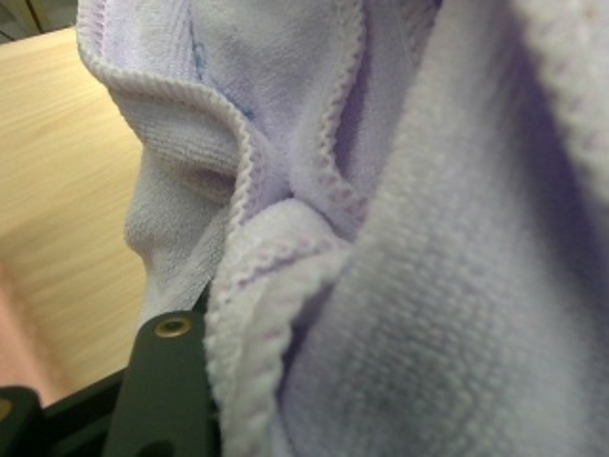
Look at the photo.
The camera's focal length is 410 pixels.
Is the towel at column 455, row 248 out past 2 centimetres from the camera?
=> Yes
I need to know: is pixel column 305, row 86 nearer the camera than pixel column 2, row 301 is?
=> Yes
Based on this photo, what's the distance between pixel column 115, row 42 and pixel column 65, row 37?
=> 34.6 centimetres
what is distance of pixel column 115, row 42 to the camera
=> 10.6 centimetres
